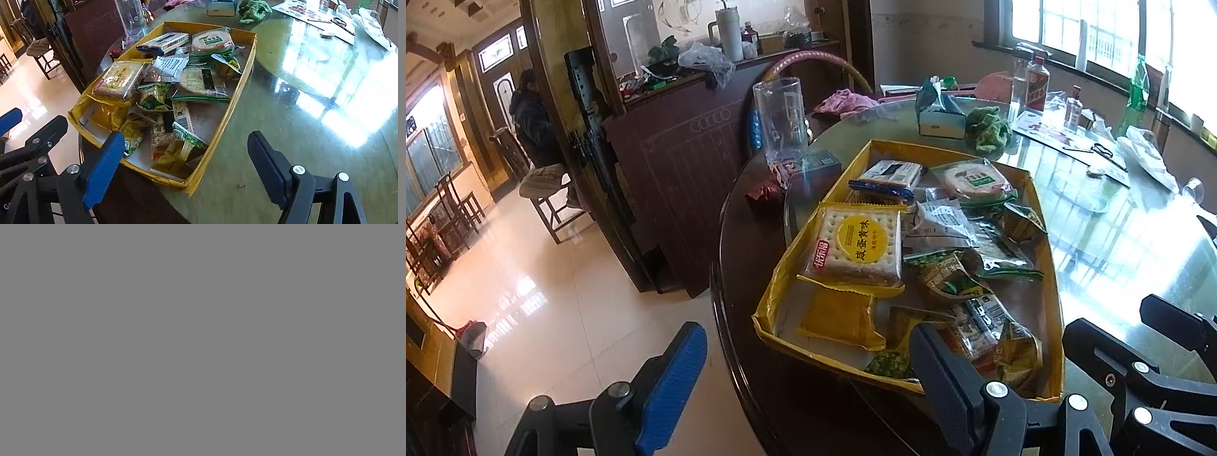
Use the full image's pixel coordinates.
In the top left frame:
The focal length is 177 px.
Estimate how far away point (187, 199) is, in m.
0.199
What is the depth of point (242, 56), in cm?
33.6
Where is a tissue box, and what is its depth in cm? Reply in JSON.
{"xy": [221, 2], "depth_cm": 46.5}
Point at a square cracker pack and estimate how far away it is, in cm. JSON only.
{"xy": [121, 79], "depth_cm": 26.0}
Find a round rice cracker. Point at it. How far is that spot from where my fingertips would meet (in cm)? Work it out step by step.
Where the fingertips would meet: pixel (186, 135), depth: about 12.9 cm
Round rice cracker: pixel (210, 42), depth: about 31.6 cm
Ahead = object depth - fingertip depth = 31.6 - 12.9 = 18.7 cm
Right of the fingertips: about 4.4 cm
Down from the fingertips: about -11.8 cm
Distance = sqrt(ahead^2 + right^2 + down^2) = sqrt(18.7^2 + 4.4^2 + (-11.8)^2) = 22.5 cm
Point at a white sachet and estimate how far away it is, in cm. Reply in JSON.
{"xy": [169, 65], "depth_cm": 27.0}
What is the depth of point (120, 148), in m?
0.106
